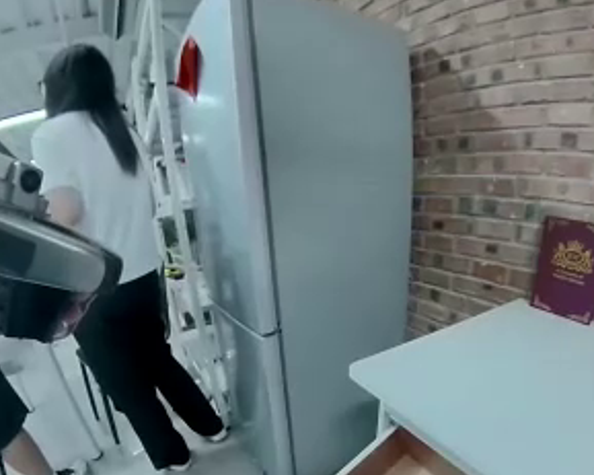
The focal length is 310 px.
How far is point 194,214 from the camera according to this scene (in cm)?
109.8

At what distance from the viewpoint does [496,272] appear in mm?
808

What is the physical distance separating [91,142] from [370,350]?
101.8 centimetres

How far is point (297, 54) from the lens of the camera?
739 millimetres

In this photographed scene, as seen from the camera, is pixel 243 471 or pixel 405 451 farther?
pixel 243 471

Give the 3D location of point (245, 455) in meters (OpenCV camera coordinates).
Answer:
(-0.220, 0.886, 1.065)

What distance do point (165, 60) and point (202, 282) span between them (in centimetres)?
83.7

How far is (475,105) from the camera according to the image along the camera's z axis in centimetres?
83.1

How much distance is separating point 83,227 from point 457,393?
2.970 feet

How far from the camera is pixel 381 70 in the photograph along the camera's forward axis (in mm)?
868

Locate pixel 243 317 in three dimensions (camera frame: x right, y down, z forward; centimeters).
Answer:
(-15.0, 21.7, 83.9)

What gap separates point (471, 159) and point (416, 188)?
0.712ft

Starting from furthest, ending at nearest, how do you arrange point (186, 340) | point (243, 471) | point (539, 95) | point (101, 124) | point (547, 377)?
point (186, 340) → point (243, 471) → point (101, 124) → point (539, 95) → point (547, 377)

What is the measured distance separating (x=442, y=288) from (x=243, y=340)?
0.663m

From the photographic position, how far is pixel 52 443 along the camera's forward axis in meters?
1.083

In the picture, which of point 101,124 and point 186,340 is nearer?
point 101,124

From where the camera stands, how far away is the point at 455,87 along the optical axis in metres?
0.879

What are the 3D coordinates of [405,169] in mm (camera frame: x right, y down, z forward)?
(322, -213, 947)

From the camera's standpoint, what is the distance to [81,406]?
1.349 m

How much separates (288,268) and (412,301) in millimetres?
562

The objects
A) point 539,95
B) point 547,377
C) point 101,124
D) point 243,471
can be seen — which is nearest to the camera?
point 547,377

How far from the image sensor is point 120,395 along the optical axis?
2.807ft

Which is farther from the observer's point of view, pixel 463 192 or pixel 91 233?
pixel 463 192
